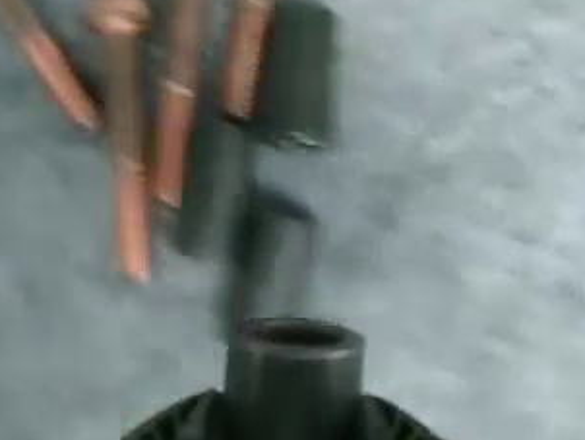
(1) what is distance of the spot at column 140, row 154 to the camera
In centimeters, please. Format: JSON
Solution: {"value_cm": 22.1}
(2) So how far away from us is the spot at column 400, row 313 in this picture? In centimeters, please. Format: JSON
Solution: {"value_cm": 21.3}
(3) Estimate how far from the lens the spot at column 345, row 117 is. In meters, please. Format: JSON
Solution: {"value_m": 0.220}
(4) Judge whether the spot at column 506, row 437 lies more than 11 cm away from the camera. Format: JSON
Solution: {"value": true}
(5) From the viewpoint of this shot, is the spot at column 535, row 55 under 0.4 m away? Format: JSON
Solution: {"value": true}
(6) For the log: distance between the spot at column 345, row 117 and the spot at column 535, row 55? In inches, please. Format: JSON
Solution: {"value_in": 1.9}
